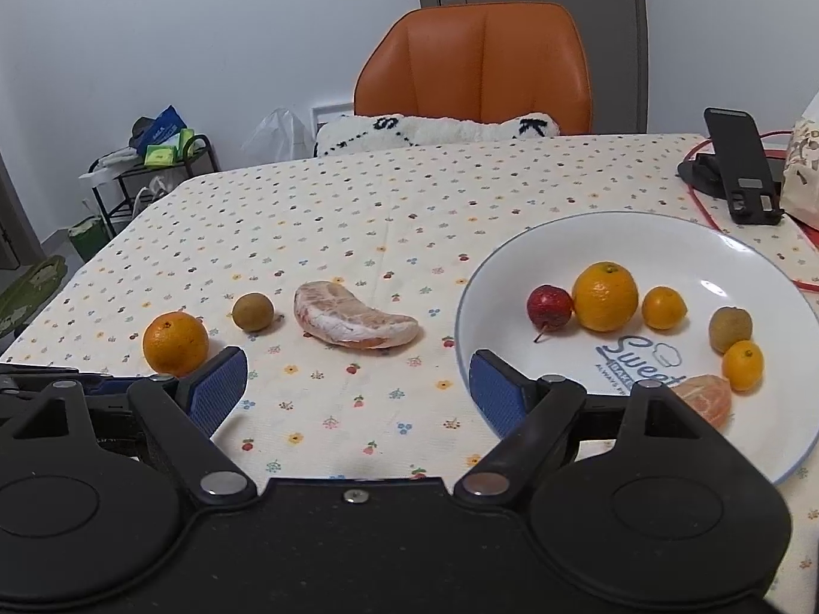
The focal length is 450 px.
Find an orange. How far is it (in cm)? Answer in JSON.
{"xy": [604, 291], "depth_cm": 20.9}
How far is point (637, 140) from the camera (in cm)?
45.4
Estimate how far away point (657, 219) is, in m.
0.243
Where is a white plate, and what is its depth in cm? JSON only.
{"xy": [647, 240], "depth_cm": 24.4}
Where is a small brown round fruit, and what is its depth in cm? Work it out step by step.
Pixel: (251, 310)
Edge pixels: (231, 312), (273, 312)
Apparent span = 273 − 231 = 42 px
True span ≈ 2.9 cm
Depth = focal length × true span ÷ apparent span = 450 × 2.9 ÷ 42 = 31.1 cm
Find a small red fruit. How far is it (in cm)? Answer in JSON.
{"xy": [547, 305], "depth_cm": 22.2}
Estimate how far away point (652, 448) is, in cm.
5.7
